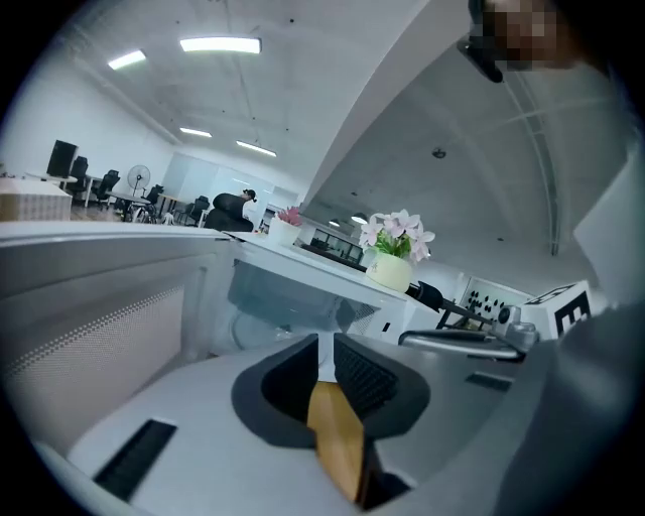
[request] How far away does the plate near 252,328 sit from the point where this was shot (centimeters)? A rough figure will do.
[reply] Its depth is about 32 cm.
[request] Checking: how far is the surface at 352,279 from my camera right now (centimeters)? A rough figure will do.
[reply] It's about 25 cm away.
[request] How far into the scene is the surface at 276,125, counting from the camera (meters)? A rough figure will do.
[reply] Estimated at 2.34 m.
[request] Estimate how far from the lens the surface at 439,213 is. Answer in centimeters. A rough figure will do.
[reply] Looks like 282 cm.
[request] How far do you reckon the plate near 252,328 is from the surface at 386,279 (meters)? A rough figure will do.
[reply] I get 0.34 m.
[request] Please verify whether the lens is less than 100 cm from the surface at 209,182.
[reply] no
